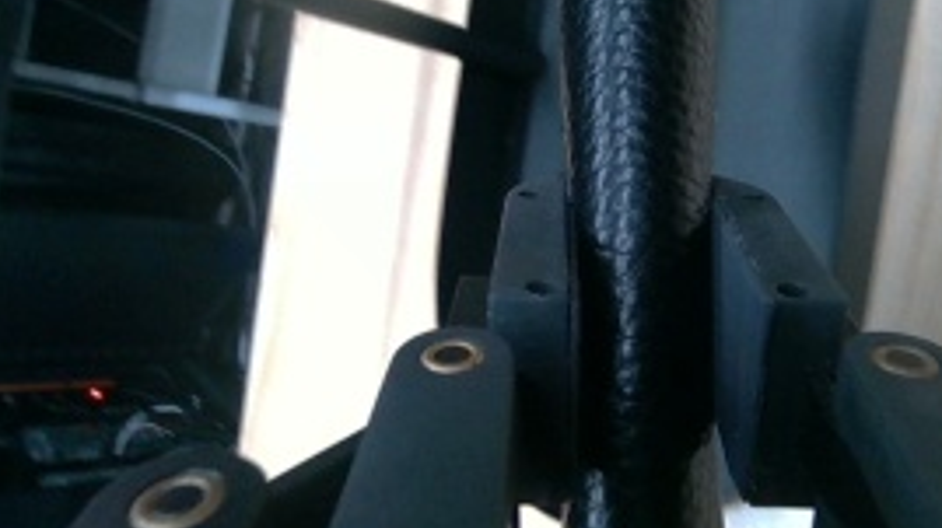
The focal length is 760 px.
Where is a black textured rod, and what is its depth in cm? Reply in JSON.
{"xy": [642, 40], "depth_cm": 9.5}
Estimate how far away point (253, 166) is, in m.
1.769
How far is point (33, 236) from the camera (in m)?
1.484
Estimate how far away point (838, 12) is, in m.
0.218
